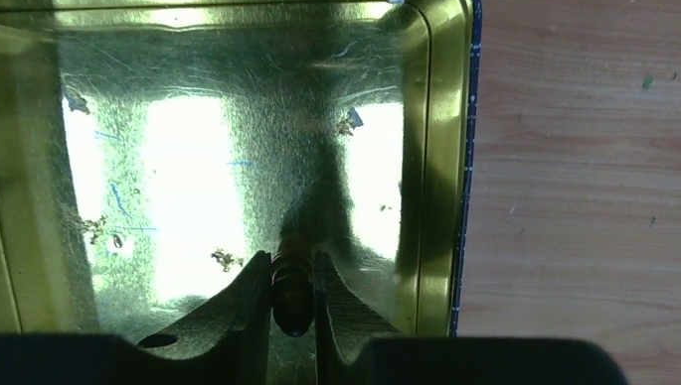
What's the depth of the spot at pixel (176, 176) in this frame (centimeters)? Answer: ~16.2 centimeters
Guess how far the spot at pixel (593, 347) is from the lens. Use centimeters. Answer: ~3.5 centimeters
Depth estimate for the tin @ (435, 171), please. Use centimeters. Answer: ~16.2 centimeters
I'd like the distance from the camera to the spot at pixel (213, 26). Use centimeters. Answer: ~14.9 centimeters
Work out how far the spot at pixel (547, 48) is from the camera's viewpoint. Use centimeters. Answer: ~15.9 centimeters
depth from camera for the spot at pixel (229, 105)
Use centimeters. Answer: ~15.7 centimeters
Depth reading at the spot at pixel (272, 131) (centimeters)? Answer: ~15.9 centimeters
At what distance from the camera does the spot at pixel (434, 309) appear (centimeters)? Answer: ~17.3 centimeters
